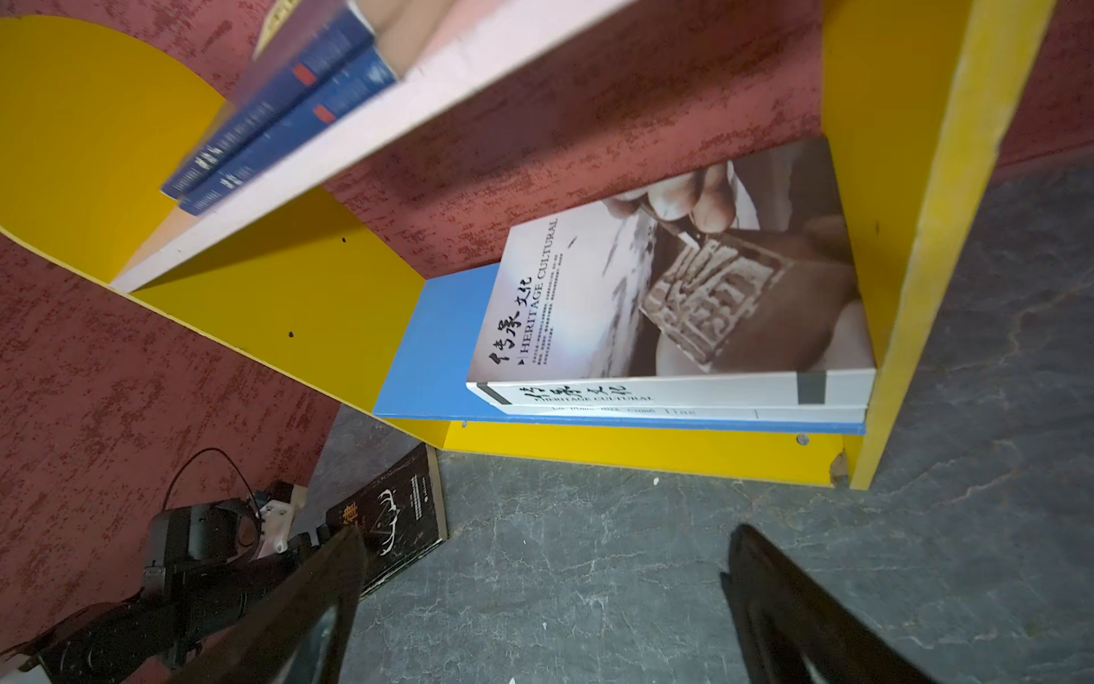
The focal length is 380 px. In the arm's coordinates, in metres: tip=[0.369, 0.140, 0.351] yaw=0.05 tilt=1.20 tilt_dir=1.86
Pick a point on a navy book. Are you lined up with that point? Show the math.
Navy book: at (328, 29)
Where the gripper would land if it went straight down: (748, 633)
Error right in the picture ≈ -0.015 m
Error up in the picture ≈ 0.106 m
Picture right, in the arm's axes = (cos(yaw), sin(yaw)) = (cos(0.05), sin(0.05)) = (0.999, 0.050)
Picture up, in the arm's axes = (-sin(yaw), cos(yaw)) = (-0.050, 0.999)
Move = error right × picture right + error up × picture up = -0.015 × (0.999, 0.050) + 0.106 × (-0.050, 0.999) = (-0.020, 0.105) m
New position = tip + move = (0.369, 0.140) + (-0.020, 0.105) = (0.349, 0.245) m
Length of the move = √((-0.020)² + 0.105²) = 0.107 m
Lined up (within 0.02 m)? 0.107 ≥ 0.02, so no
